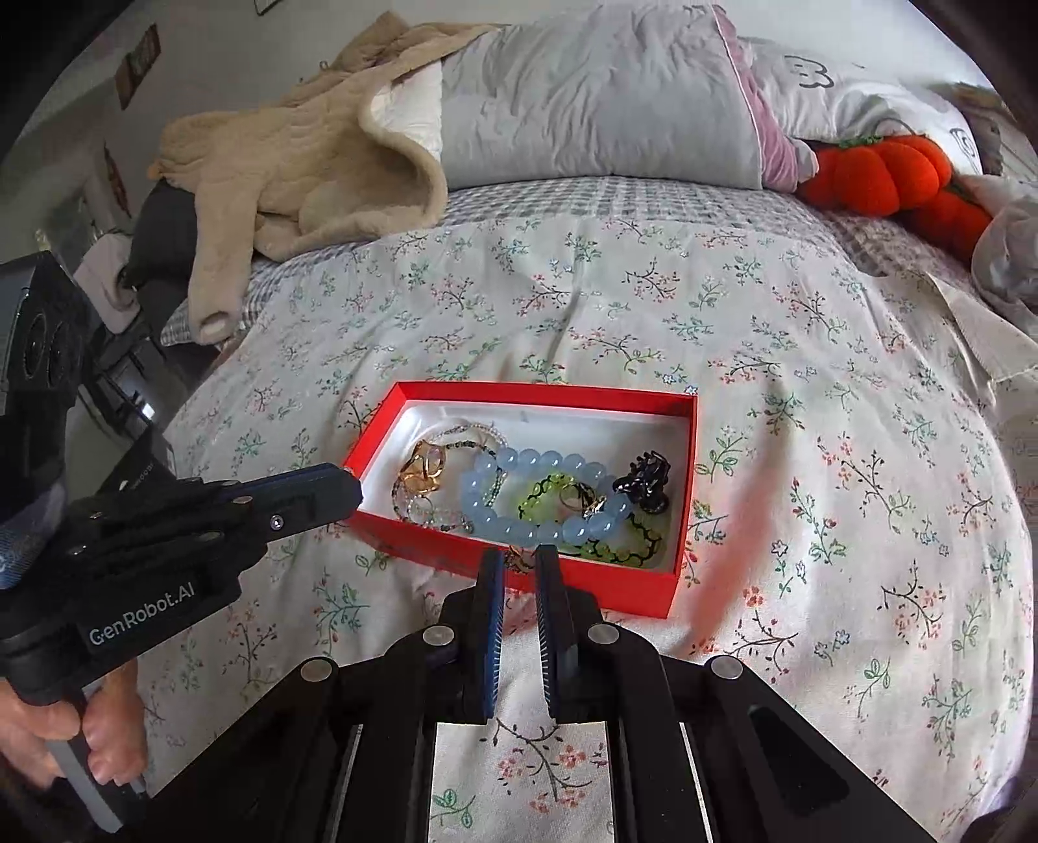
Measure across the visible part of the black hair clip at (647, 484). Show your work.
Actual span ≈ 2.3 cm
Edge pixels: (634, 503), (665, 459)
Span in the image = sqrt((665 - 634)^2 + (503 - 459)^2) = 54 px
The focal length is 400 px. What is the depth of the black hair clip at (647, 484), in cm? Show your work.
Distance = focal length * actual span / span in the image = 400 * 2.3 / 54 = 17.0 cm
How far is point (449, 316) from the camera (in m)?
0.413
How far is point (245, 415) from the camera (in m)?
0.355
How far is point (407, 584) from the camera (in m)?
0.215
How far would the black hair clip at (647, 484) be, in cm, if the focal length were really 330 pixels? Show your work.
Distance = focal length * actual span / span in the image = 330 * 2.3 / 54 = 14.1 cm
